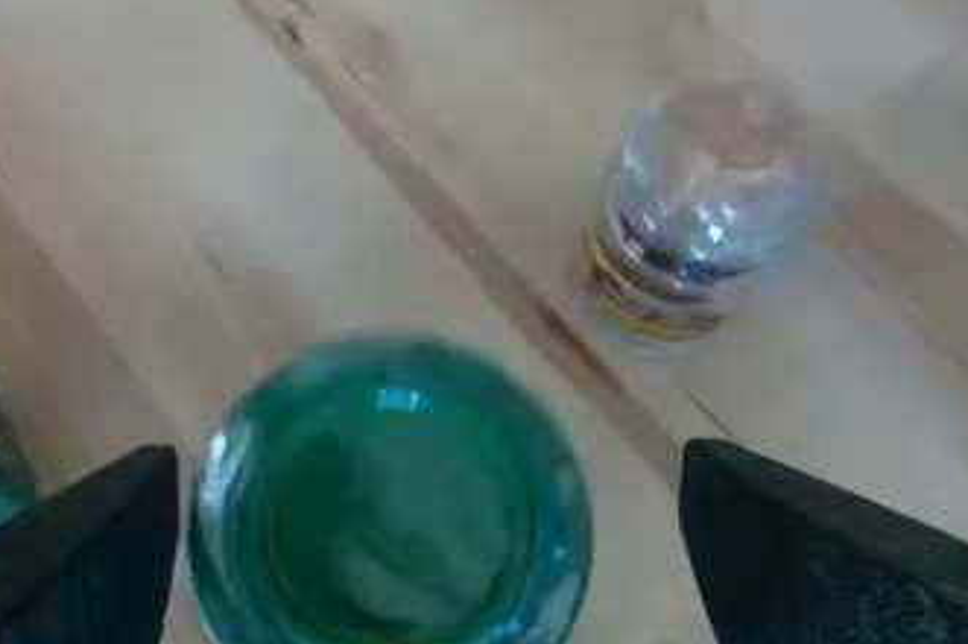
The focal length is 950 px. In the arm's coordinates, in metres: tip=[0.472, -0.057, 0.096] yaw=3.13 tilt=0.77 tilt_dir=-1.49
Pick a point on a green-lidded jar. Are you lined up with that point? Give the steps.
Green-lidded jar: at (396, 540)
Spot straight below the gripper: (432, 481)
Error right in the picture ≈ -0.005 m
Error up in the picture ≈ -0.007 m
Picture right, in the arm's axes = (cos(yaw), sin(yaw)) = (cos(3.13), sin(3.13)) = (-1.000, 0.012)
Picture up, in the arm's axes = (-sin(yaw), cos(yaw)) = (-0.012, -1.000)
Move = error right × picture right + error up × picture up = -0.005 × (-1.000, 0.012) + (-0.007) × (-0.012, -1.000) = (0.005, 0.007) m
New position = tip + move = (0.472, -0.057) + (0.005, 0.007) = (0.477, -0.050) m
Length of the move = √(0.005² + 0.007²) = 0.009 m
Lined up (within 0.02 m)? 0.009 < 0.02, so yes
